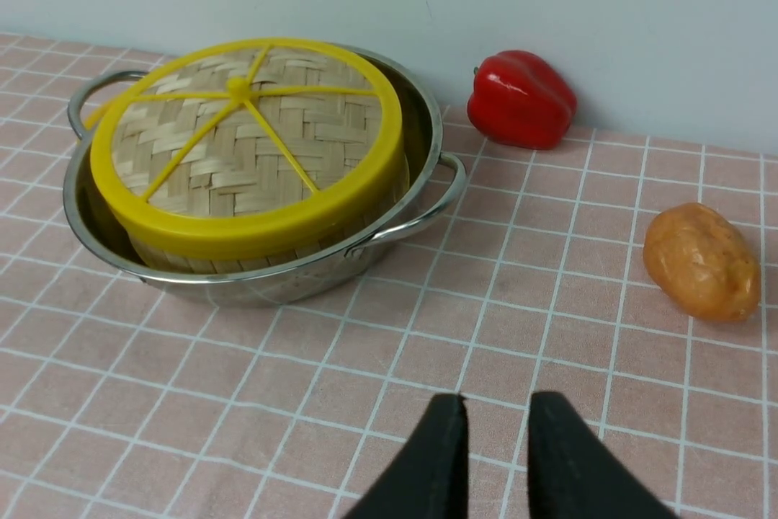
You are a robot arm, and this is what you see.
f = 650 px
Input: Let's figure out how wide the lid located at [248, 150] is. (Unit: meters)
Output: 0.217 meters wide.
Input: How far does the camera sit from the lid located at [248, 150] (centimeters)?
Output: Depth: 45.2 centimeters.
